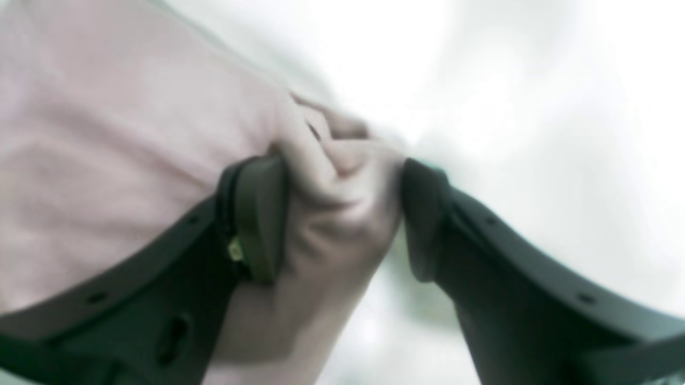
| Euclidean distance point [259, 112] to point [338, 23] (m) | 0.054 |
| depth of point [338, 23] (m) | 0.125 |
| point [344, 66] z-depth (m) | 0.127 |
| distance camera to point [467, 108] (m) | 0.127 |
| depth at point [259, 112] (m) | 0.110 |
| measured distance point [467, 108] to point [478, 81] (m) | 0.012 |
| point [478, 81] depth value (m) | 0.126 |
